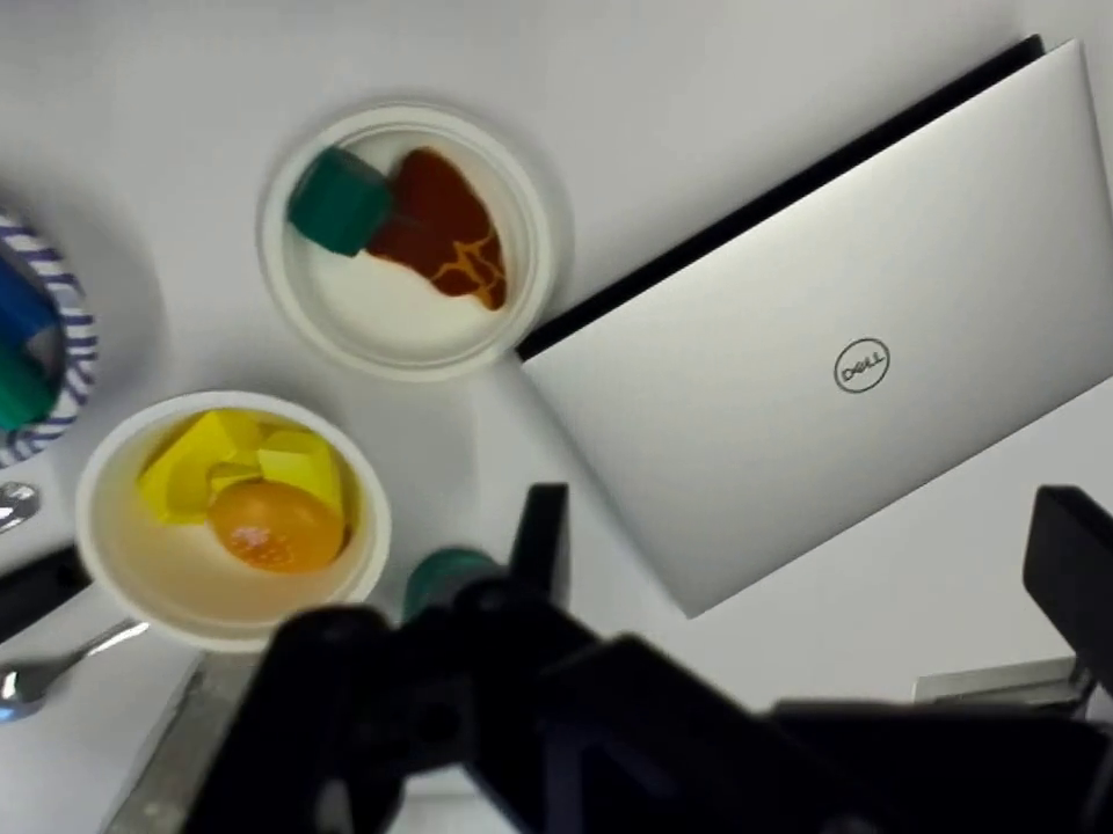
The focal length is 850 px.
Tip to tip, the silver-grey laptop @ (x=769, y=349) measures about 13.7 inches.
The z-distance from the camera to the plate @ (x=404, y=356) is 19.0 inches.
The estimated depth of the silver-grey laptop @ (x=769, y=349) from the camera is 19.5 inches.
